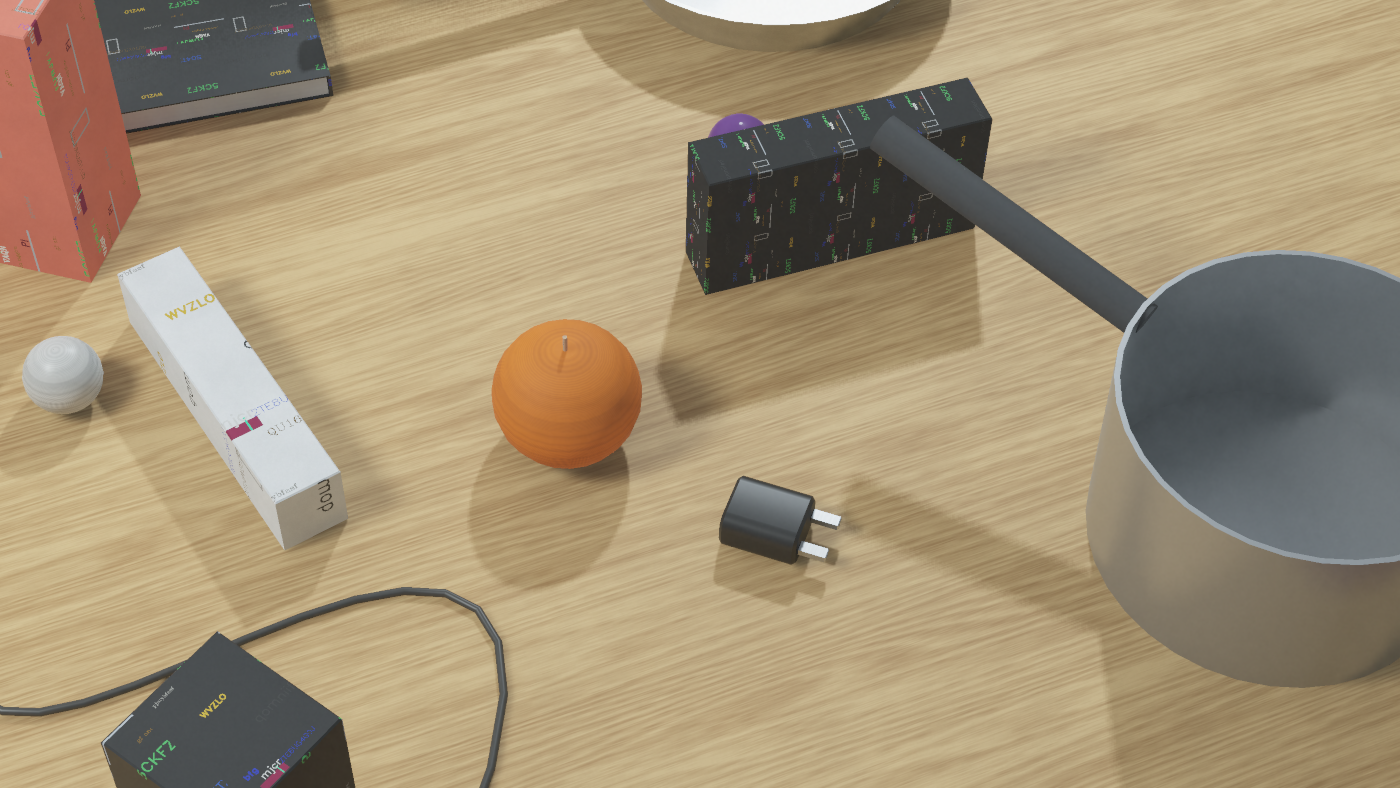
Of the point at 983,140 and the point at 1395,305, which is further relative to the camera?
the point at 983,140

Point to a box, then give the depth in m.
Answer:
(234, 398), 1.239 m

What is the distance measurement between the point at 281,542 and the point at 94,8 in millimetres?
311

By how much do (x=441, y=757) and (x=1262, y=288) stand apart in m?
0.496

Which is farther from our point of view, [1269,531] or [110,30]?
[110,30]

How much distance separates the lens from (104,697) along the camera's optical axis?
3.834ft

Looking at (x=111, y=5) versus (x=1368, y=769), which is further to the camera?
(x=111, y=5)

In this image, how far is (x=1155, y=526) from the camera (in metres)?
1.150

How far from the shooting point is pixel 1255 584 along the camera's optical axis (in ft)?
3.697

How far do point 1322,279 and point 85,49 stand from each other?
676mm

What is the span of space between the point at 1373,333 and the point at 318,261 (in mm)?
594

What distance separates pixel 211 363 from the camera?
125.4 cm

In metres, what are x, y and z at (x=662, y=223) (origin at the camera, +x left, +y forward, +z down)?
(0.022, 1.383, -0.101)

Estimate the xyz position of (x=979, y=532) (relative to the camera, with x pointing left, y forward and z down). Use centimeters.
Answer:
(-14.9, 124.7, 7.4)

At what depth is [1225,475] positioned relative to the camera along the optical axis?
1270 millimetres

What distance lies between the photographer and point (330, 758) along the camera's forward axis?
0.933 metres

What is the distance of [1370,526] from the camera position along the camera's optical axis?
49.22 inches

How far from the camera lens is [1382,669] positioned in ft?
3.933

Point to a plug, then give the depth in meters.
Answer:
[773, 521], 1.219 meters
